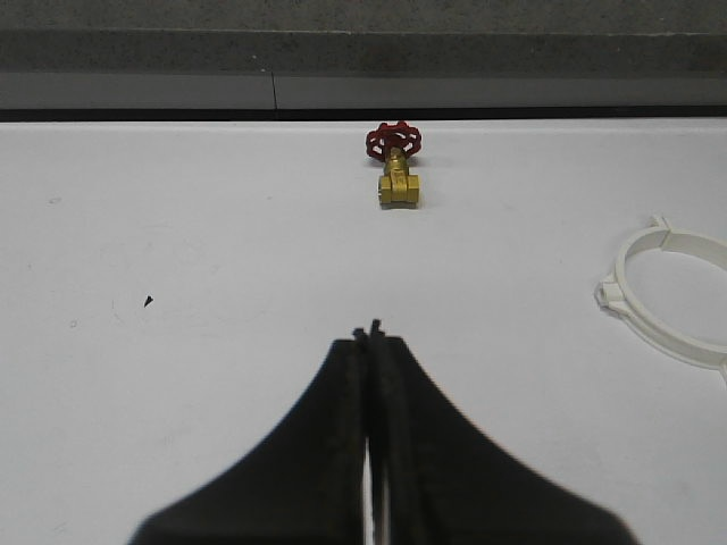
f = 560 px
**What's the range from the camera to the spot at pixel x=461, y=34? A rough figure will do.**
512 millimetres.

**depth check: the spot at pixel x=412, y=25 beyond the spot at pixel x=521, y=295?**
Yep.

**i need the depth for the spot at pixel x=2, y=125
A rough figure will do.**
554 millimetres.

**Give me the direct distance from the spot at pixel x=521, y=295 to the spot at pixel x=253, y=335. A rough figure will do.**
205 millimetres.

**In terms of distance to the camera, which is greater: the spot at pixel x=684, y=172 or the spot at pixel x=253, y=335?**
The spot at pixel x=684, y=172.

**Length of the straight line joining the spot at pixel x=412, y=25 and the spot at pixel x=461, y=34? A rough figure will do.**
46 millimetres.

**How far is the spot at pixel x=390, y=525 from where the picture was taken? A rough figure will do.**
74 millimetres.

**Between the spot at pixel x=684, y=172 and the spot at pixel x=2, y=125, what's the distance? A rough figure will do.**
665 millimetres.

